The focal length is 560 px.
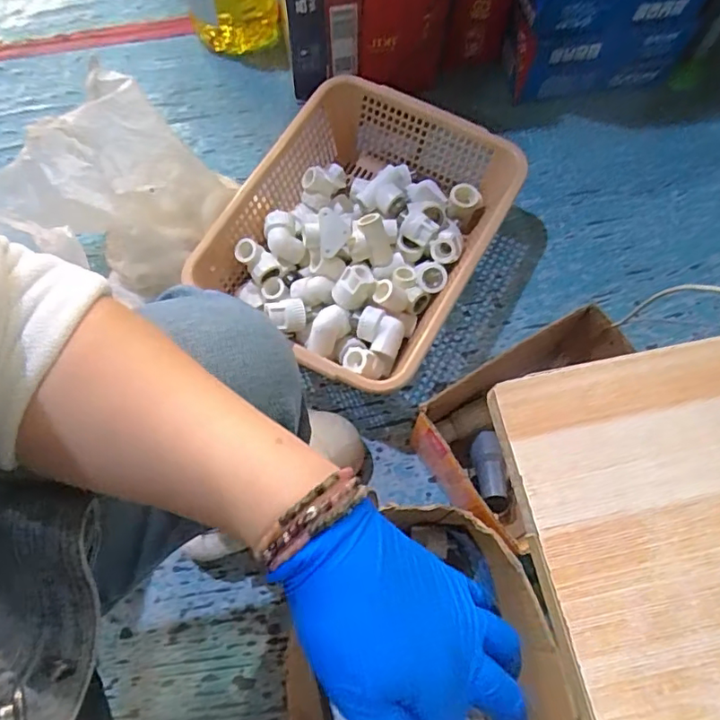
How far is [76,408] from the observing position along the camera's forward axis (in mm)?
249

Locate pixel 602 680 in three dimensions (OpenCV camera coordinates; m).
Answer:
(0.110, 0.146, 0.258)

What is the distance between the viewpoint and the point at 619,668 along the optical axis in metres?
0.260

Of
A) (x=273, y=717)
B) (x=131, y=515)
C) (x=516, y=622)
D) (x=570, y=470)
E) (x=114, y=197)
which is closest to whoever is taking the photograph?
(x=570, y=470)

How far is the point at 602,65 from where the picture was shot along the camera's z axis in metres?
0.985

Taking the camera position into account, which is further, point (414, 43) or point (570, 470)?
point (414, 43)

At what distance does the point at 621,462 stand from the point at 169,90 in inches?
40.18

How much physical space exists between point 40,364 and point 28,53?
113.0 centimetres

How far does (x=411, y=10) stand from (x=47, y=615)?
932 mm

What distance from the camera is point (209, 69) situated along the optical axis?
102.3 centimetres

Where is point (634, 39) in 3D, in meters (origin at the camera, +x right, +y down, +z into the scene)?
(0.453, -0.529, 0.950)

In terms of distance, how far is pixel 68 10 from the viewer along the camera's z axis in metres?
1.128

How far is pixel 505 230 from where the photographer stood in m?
0.916

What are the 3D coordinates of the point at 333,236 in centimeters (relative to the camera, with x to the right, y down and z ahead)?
(-3.7, -16.9, 76.9)

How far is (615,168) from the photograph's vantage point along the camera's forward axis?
0.976m

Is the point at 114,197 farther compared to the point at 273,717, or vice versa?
the point at 114,197

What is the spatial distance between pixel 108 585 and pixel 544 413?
30.5 cm

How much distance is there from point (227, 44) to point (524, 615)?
1.021 m

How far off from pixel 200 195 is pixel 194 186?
1.4cm

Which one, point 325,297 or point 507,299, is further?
point 507,299

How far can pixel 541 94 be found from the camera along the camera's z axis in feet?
3.339

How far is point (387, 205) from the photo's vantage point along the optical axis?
2.759ft

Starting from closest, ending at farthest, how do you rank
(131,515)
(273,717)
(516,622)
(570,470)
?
(570,470)
(131,515)
(516,622)
(273,717)
